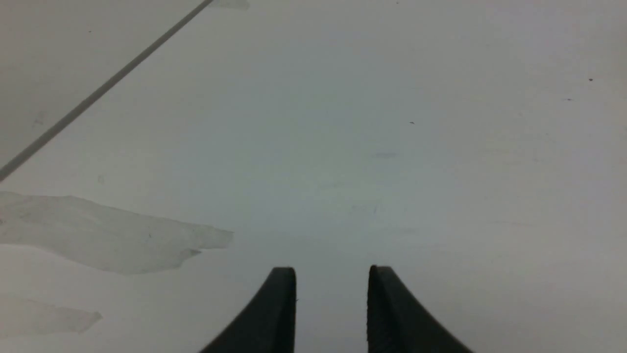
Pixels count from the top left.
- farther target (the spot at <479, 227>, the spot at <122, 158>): The spot at <122, 158>
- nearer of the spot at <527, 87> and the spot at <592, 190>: The spot at <592, 190>
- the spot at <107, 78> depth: 418 millimetres
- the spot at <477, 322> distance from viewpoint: 234 millimetres
